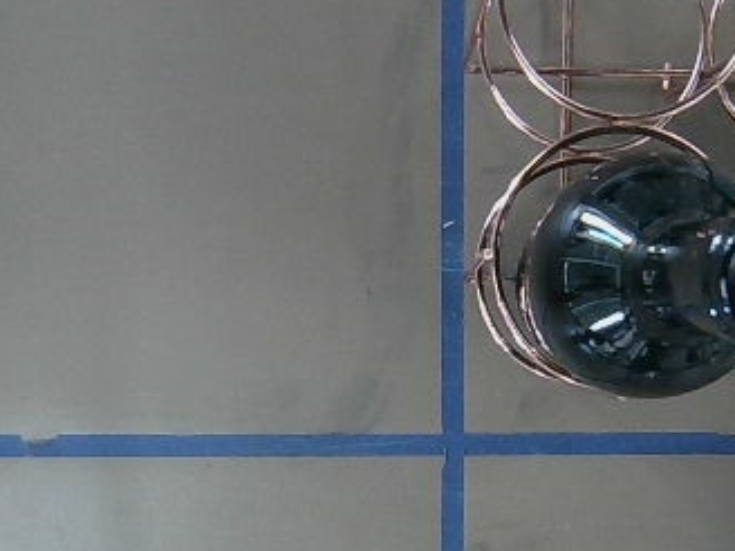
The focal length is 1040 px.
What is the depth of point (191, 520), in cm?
46.2
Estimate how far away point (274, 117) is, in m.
0.446
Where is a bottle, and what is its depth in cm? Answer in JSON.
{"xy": [657, 274], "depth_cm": 25.9}
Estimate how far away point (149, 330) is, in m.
0.453
